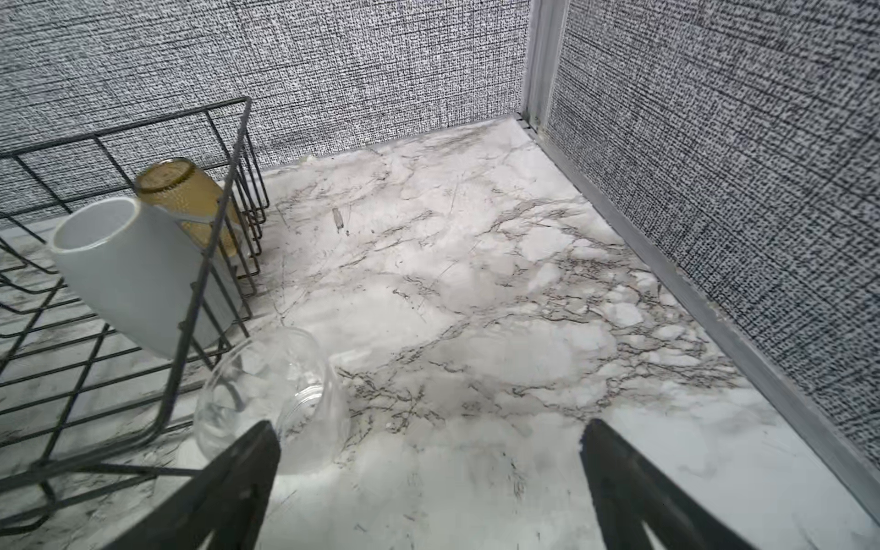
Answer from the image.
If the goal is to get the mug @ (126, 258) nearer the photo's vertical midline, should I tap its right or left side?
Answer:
left
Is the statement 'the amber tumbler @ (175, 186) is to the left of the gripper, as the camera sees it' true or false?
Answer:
true
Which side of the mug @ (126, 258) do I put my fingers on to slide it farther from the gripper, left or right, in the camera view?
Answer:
right
